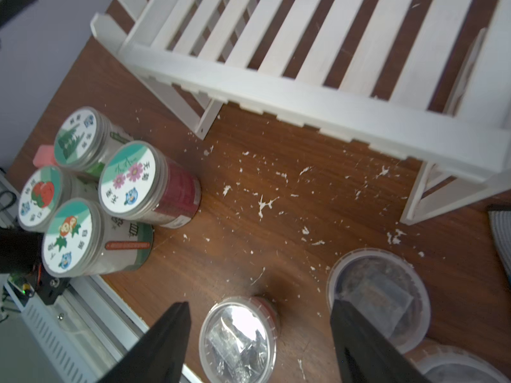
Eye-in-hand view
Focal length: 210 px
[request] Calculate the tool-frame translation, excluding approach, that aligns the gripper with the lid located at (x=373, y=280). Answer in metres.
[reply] 0.091 to the right, 0.048 down
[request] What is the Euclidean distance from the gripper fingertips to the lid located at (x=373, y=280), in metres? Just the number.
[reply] 0.121
